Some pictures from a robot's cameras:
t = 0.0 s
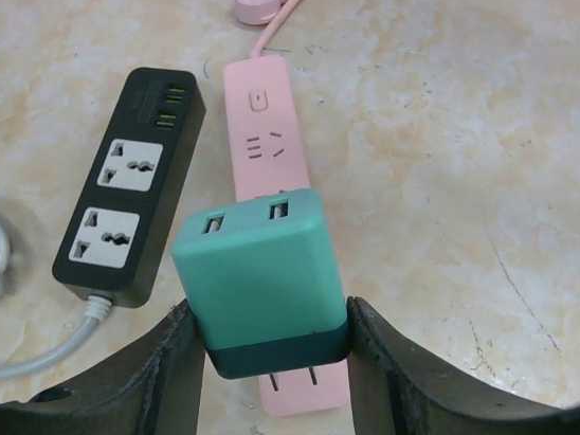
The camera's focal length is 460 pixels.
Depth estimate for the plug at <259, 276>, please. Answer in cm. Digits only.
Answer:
11.5
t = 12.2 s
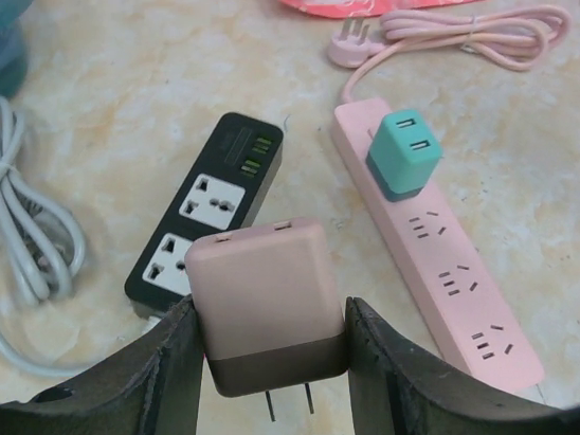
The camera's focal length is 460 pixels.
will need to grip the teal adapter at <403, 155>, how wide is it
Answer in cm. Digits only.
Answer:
4.6
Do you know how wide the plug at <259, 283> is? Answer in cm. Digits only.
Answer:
3.9
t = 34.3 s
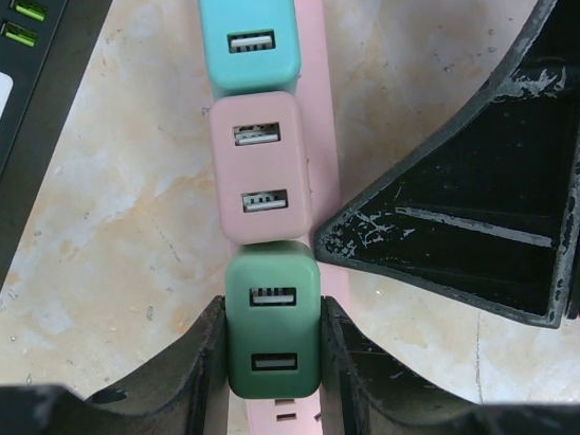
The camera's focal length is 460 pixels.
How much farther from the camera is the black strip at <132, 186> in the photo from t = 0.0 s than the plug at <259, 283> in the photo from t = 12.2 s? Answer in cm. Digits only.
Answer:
14.9
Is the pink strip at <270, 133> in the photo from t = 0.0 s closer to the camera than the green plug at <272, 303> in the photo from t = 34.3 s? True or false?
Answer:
false
